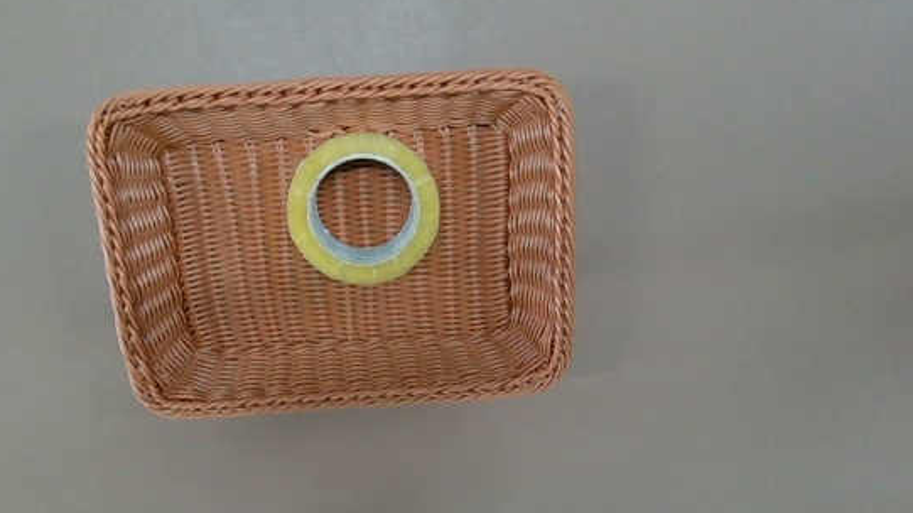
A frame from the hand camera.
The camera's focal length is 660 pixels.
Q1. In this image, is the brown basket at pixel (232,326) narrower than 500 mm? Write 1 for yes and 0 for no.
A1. 1

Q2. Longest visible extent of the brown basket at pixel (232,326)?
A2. approximately 340 mm

